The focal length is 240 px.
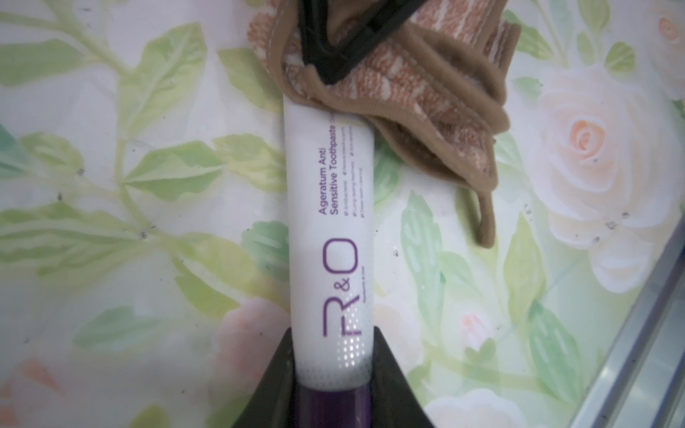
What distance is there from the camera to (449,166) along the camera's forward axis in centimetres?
9.8

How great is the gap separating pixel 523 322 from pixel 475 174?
7.7 centimetres

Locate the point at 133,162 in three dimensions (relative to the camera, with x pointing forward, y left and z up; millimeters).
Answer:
(95, 81, 17)

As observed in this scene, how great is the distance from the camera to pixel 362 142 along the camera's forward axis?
0.323 feet

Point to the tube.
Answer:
(330,222)

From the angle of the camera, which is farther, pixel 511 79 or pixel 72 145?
pixel 511 79

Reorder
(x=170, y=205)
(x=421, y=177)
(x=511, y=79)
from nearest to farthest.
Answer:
(x=170, y=205)
(x=421, y=177)
(x=511, y=79)

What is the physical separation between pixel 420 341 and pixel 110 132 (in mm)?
152

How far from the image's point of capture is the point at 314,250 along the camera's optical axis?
85 mm

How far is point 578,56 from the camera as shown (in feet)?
0.528

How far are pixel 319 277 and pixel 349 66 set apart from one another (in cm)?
7.2

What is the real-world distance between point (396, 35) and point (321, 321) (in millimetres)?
98

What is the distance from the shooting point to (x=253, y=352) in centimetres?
9.1

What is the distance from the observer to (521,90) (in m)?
0.144

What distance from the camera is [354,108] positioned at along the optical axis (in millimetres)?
92

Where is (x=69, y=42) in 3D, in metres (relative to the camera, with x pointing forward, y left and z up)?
(0.098, 0.110, 0.064)

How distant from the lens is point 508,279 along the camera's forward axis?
0.120m

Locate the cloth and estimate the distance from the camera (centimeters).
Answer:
(426, 92), 9.3 centimeters

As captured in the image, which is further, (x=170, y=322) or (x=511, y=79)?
(x=511, y=79)
